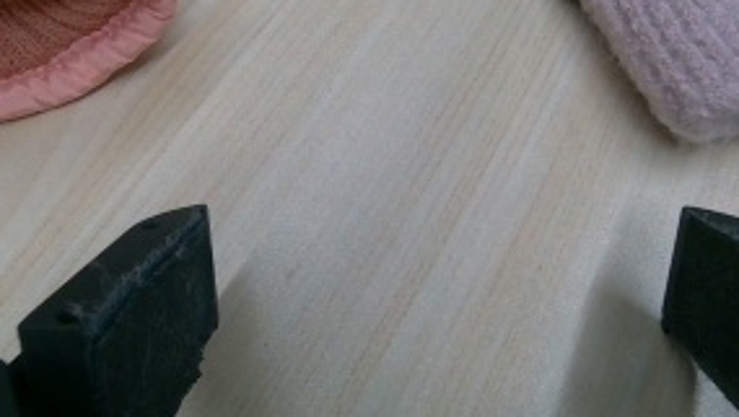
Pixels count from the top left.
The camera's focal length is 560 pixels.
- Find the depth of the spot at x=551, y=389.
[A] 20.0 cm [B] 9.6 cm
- B
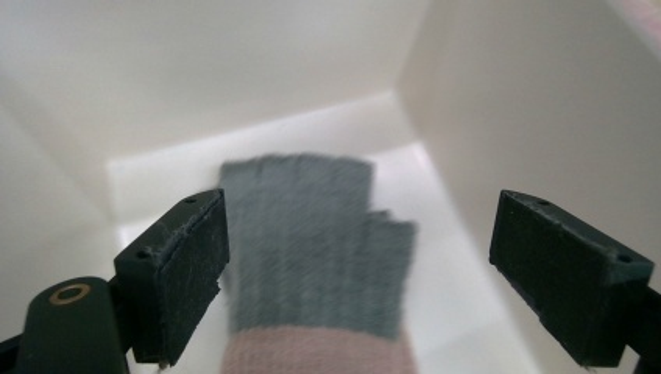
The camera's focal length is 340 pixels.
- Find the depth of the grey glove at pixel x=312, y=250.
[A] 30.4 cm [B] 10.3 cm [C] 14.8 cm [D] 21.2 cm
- D
